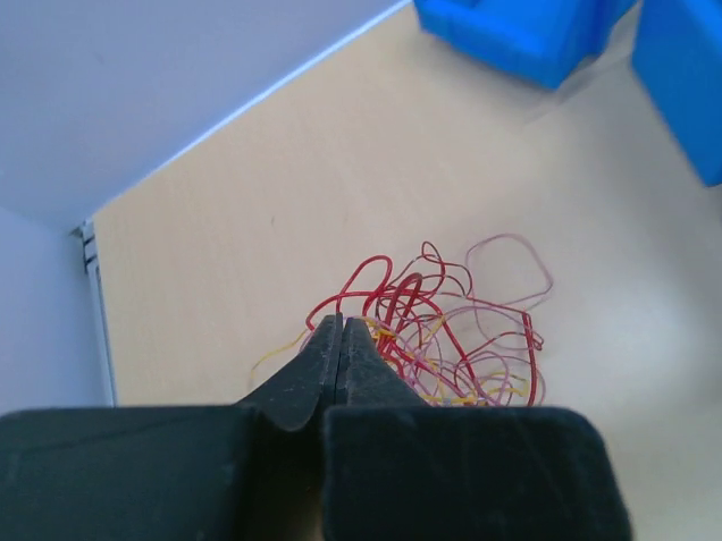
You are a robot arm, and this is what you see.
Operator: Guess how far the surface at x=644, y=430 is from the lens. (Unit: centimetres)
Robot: approx. 27.9 cm
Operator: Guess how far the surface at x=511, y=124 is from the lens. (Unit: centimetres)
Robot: approx. 38.6 cm
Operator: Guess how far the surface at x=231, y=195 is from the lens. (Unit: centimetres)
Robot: approx. 47.5 cm
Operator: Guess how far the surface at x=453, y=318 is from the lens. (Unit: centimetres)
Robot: approx. 34.6 cm
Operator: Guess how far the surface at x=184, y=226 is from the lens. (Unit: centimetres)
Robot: approx. 48.4 cm
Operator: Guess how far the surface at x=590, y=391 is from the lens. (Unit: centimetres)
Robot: approx. 29.6 cm
